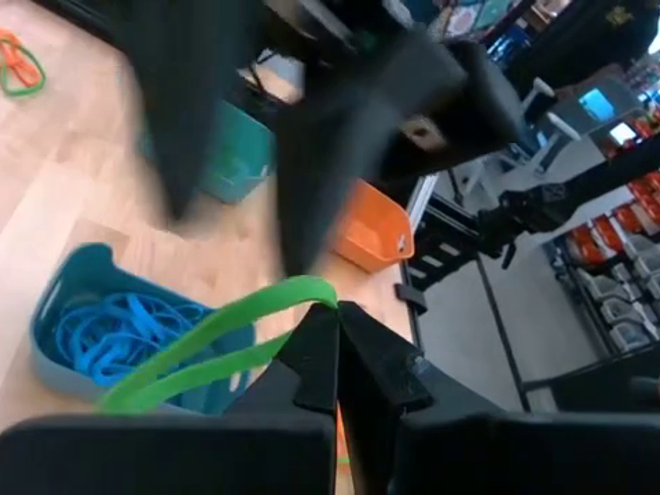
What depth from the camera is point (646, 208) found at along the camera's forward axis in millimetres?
3379

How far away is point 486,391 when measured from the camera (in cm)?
215.6

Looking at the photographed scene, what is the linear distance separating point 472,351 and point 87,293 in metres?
2.192

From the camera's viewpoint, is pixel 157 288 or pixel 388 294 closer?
pixel 157 288

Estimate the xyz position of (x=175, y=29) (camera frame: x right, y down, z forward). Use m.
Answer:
(-0.036, -0.051, 0.101)

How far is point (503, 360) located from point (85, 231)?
7.905 ft

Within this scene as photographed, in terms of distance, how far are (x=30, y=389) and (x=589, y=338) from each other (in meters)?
3.699

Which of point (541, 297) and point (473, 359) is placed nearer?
point (473, 359)

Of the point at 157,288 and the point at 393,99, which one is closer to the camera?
the point at 393,99

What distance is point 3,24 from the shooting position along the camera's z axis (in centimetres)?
45.9

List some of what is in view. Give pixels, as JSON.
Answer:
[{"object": "green rubber band", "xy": [198, 349]}]

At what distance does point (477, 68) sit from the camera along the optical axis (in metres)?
0.151

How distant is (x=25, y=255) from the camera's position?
1.105ft

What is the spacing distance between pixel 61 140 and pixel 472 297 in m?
2.470

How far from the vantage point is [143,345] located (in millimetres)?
324

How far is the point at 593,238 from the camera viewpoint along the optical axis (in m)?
3.692

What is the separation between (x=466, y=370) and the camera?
2.157 meters

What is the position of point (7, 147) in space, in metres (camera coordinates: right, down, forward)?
(-0.293, -0.091, 0.380)
